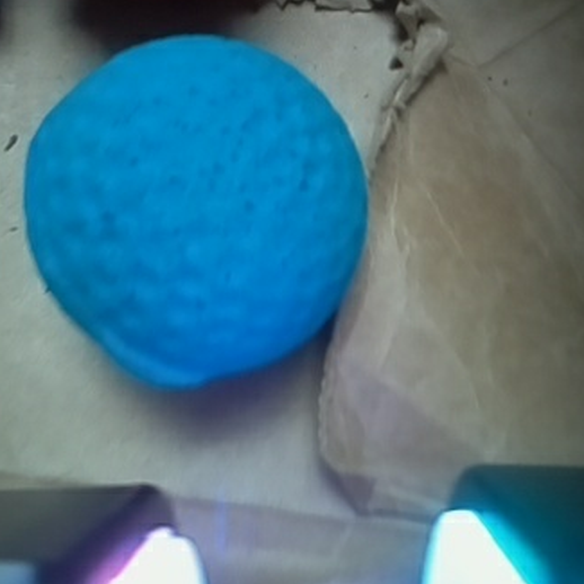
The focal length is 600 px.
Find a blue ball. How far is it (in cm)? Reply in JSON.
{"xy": [196, 185], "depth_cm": 5.6}
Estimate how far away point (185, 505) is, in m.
0.083
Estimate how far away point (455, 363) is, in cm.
8.4
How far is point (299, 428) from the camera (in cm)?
8.6
